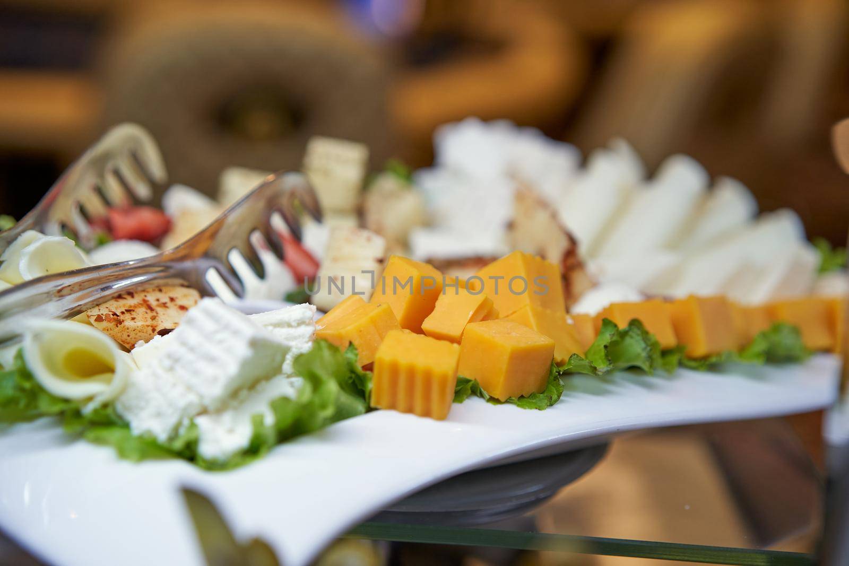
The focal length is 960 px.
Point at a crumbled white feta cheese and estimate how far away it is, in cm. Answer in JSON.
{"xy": [197, 368], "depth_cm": 24.3}
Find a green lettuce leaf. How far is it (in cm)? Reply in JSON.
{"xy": [291, 419], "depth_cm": 24.4}
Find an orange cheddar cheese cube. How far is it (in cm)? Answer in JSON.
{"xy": [506, 358], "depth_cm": 27.2}
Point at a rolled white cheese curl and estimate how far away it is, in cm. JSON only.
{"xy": [76, 362], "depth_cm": 25.7}
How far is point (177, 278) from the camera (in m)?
0.31
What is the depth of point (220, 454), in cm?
23.5
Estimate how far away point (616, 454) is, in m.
0.32
